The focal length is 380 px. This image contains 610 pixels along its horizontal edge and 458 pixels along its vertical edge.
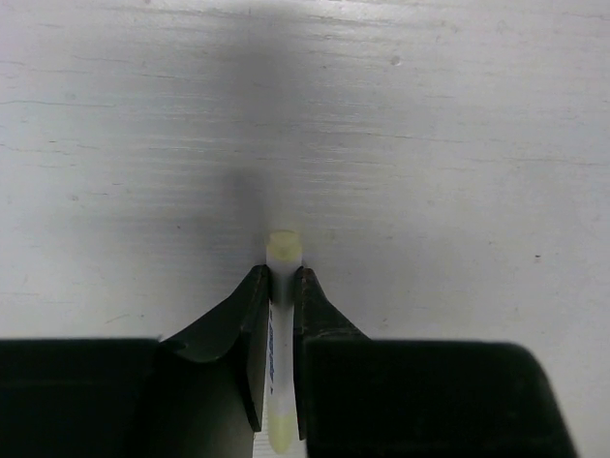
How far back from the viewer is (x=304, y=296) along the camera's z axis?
0.11 meters

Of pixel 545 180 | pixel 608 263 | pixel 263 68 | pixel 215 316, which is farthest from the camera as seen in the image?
pixel 608 263

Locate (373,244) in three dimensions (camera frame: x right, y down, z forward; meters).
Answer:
(0.026, 0.006, 0.149)

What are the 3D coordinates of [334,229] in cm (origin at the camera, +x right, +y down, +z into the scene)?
(1.1, 0.0, 14.4)

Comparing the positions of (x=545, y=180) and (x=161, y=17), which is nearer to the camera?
(x=161, y=17)

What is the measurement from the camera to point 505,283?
0.17 metres

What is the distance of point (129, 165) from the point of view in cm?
12.5

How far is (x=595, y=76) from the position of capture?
0.416ft

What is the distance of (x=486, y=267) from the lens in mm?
160

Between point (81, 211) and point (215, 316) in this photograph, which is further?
point (81, 211)

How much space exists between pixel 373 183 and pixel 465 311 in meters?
0.08

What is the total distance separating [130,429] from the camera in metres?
0.04

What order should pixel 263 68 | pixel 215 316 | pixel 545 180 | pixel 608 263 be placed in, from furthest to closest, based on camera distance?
pixel 608 263 > pixel 545 180 > pixel 263 68 > pixel 215 316

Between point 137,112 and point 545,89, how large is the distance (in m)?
0.13

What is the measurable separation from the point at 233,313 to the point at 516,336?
0.15m

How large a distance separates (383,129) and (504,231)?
0.222 feet

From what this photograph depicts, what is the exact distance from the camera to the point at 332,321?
0.294ft

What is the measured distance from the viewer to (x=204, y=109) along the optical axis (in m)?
0.12

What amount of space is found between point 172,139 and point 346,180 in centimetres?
6.0

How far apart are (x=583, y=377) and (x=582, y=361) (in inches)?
0.51

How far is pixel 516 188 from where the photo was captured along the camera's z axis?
14.3 centimetres

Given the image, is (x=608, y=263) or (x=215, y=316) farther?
(x=608, y=263)

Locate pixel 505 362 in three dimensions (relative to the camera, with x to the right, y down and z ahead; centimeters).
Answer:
(1.7, 1.1, 3.3)
